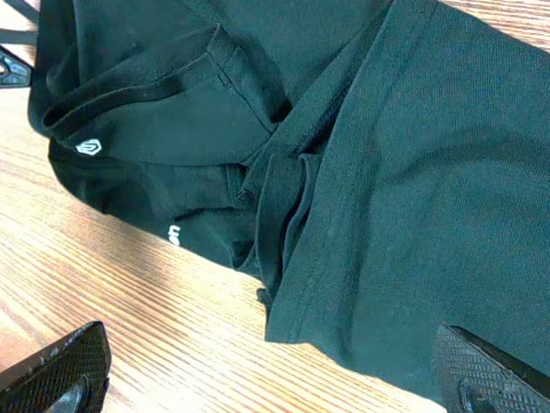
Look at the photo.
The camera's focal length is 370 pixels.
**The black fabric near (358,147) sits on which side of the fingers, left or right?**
right

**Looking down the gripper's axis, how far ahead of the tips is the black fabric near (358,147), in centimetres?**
12.7 centimetres

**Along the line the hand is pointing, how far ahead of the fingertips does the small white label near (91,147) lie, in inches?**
7.5 inches

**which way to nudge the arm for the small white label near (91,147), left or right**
left

